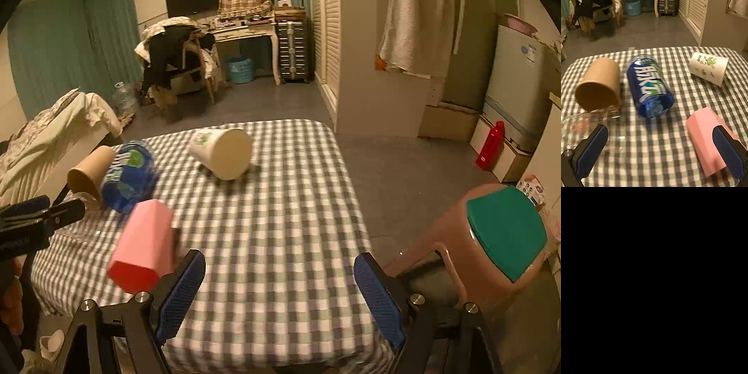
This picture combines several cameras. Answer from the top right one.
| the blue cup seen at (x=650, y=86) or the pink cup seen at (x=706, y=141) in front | the pink cup |
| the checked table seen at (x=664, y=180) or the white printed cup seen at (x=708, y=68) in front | the checked table |
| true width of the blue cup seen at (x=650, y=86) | 6 cm |
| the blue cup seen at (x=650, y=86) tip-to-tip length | 12 cm |
